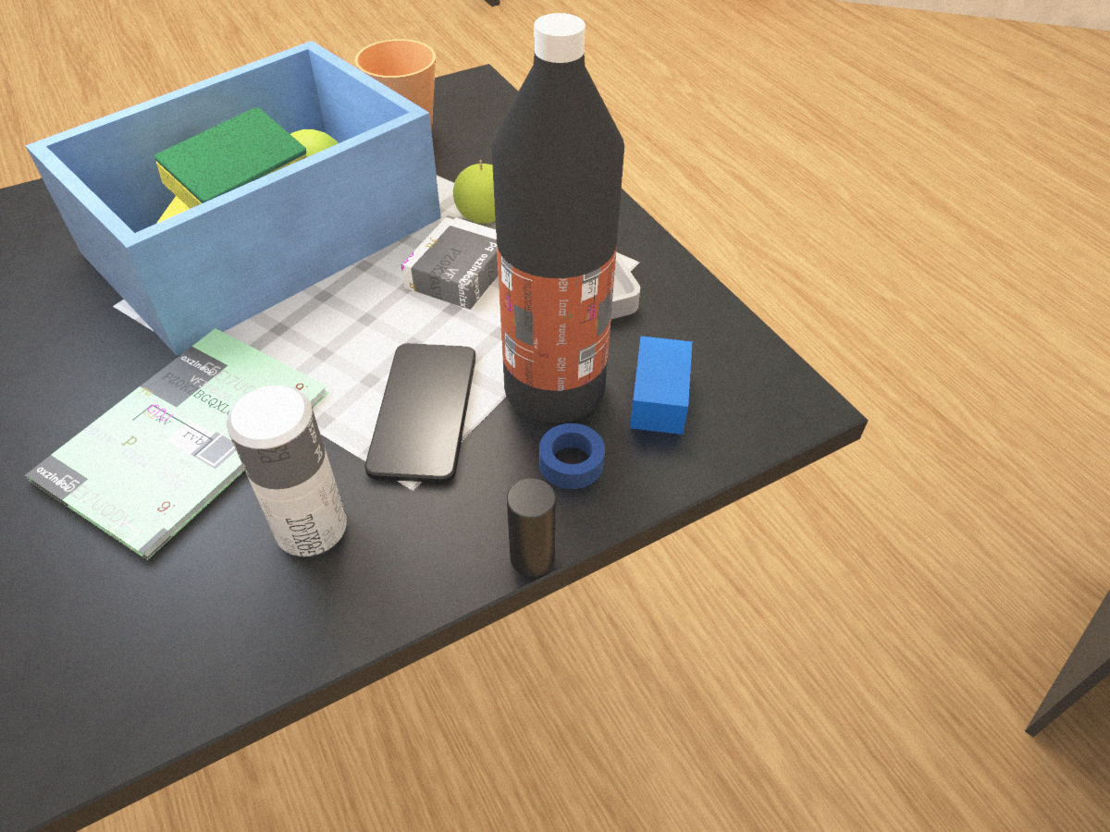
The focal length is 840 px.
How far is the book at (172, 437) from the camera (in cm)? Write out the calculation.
Physical span ≈ 19.5 cm
Edge pixels: (85, 518), (264, 353)
Span in pixels = √((264 - 85)² + (518 - 353)²) = 243 px
Distance = focal length · physical span / span in pixels = 840 · 19.5 / 243 = 67.4 cm
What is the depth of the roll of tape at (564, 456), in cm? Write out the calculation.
Physical span ≈ 5.0 cm
Edge pixels: (539, 456), (603, 456)
Span in pixels = 603 - 539 = 64 px
Distance = focal length · physical span / span in pixels = 840 · 5.0 / 64 = 65.6 cm
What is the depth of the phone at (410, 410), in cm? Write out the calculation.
Physical span ≈ 7.2 cm
Edge pixels: (381, 405), (465, 420)
Span in pixels = √((465 - 381)² + (420 - 405)²) = 85 px
Distance = focal length · physical span / span in pixels = 840 · 7.2 / 85 = 71.2 cm
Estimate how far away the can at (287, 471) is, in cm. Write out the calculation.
Physical span ≈ 5.0 cm
Edge pixels: (253, 487), (326, 454)
Span in pixels = √((326 - 253)² + (487 - 454)²) = 80 px
Distance = focal length · physical span / span in pixels = 840 · 5.0 / 80 = 52.5 cm
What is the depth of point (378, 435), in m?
0.681
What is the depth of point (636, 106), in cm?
256.7
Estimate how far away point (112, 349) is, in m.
0.755
